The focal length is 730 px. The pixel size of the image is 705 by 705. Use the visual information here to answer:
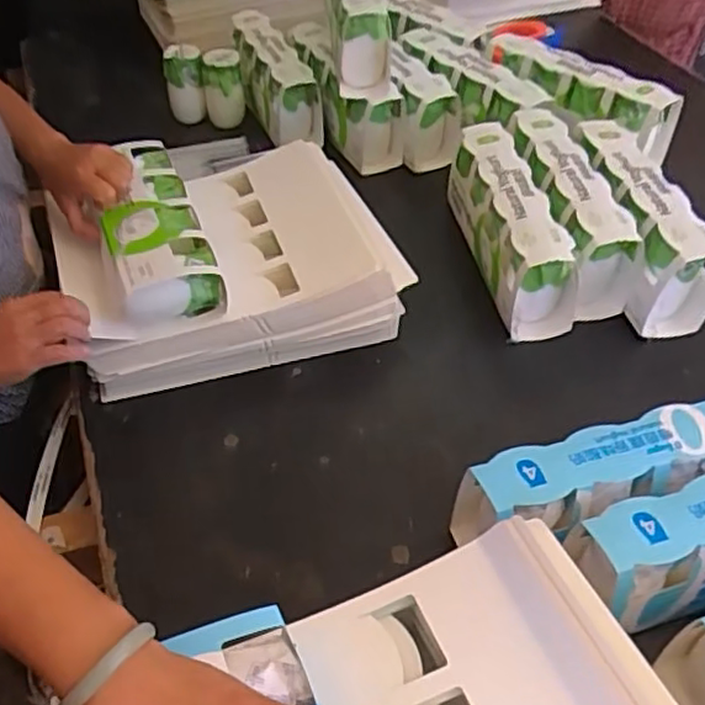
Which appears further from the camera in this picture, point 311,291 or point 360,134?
point 360,134

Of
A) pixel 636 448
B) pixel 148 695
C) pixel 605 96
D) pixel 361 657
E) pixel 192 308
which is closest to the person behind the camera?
pixel 148 695

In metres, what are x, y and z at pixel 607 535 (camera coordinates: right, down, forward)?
(0.174, 0.128, 0.511)

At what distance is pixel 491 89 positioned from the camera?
993 millimetres

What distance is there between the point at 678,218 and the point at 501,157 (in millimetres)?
194

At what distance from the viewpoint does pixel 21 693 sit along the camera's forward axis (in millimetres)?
1211

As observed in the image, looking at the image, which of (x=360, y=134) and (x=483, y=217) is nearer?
(x=483, y=217)

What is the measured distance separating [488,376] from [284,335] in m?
0.21

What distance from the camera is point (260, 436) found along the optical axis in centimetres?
69.6

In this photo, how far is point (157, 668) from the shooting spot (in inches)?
13.24

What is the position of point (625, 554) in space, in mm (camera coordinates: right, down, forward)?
(184, 138, 501)

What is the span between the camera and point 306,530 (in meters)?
0.61

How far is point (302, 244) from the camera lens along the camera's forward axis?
0.79m

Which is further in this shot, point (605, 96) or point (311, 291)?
point (605, 96)

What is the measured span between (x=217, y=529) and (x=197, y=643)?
0.23 m

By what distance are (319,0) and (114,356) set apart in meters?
0.82

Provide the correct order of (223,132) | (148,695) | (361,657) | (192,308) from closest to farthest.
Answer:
(148,695)
(361,657)
(192,308)
(223,132)

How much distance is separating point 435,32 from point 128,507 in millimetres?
806

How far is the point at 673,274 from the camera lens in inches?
29.49

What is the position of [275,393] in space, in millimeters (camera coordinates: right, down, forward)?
(-80, 43, 740)

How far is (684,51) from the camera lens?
1397mm

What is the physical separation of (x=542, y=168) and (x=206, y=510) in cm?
51.9

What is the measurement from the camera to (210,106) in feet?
3.67
